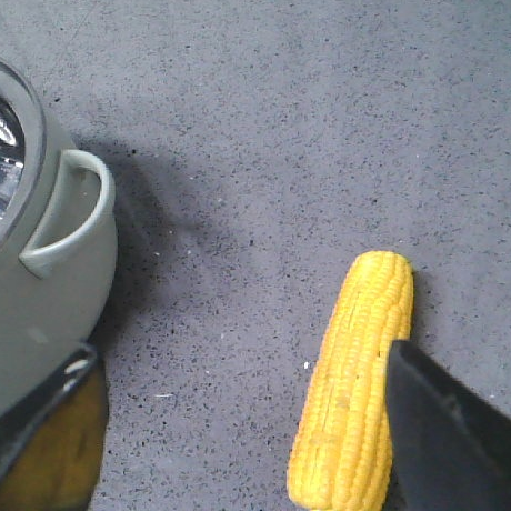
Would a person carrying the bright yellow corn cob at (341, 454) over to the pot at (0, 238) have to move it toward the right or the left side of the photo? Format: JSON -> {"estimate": "left"}
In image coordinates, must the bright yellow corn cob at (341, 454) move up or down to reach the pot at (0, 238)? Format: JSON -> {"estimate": "up"}
